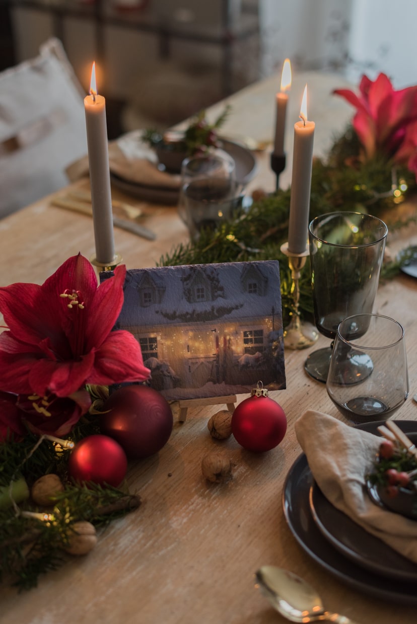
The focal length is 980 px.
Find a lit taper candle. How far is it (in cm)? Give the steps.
Pixel: (99, 173)
Edges: (93, 63), (105, 263)
Apparent span = sqrt((105 - 93)**2 + (263 - 63)**2) = 200 px
Physical span ~ 20.0 cm
Distance = focal length * physical span / apparent span = 980 * 20.0 / 200 = 98.0 cm
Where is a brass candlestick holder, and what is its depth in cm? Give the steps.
Pixel: (296, 325)
Edges: (287, 242), (301, 347)
Apparent span = sqrt((301 - 287)**2 + (347 - 242)**2) = 106 px
Physical span ~ 11.7 cm
Distance = focal length * physical span / apparent span = 980 * 11.7 / 106 = 108.2 cm
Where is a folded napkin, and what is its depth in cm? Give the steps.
Pixel: (130, 164)
Edges: (72, 163), (179, 176)
Apparent span = sqrt((179 - 72)**2 + (176 - 163)**2) = 108 px
Physical span ~ 15.5 cm
Distance = focal length * physical span / apparent span = 980 * 15.5 / 108 = 140.6 cm
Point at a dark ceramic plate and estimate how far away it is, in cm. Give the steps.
Pixel: (172, 192)
Edges: (128, 194), (255, 159)
Apparent span = sqrt((255 - 128)**2 + (194 - 159)**2) = 132 px
Physical span ~ 18.7 cm
Distance = focal length * physical span / apparent span = 980 * 18.7 / 132 = 138.8 cm
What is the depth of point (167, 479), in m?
0.93
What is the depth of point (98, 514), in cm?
88.2
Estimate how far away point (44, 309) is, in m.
0.94
